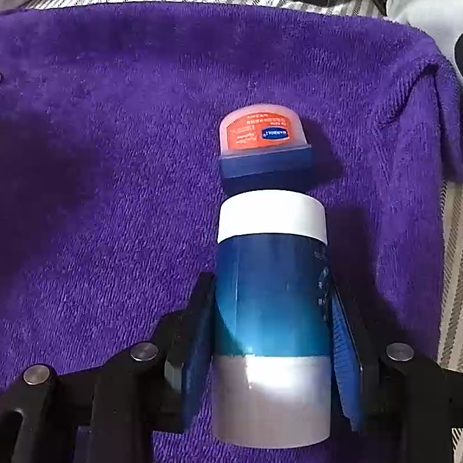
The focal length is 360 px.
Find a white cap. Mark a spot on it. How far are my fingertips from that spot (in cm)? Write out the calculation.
Where the fingertips would meet: pixel (274, 290), depth ~ 12.9 cm
White cap: pixel (265, 211), depth ~ 10.2 cm
Forward = object depth - fingertip depth = 10.2 - 12.9 = -2.7 cm
Right of the fingertips ~ -0.3 cm
Down from the fingertips ~ -3.1 cm
Total distance = sqrt(forward**2 + right**2 + down**2) = sqrt((-2.7)**2 + (-0.3)**2 + (-3.1)**2) = 4.1 cm
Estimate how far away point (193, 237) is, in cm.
13.5
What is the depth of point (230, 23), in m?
0.148
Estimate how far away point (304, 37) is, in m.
0.145
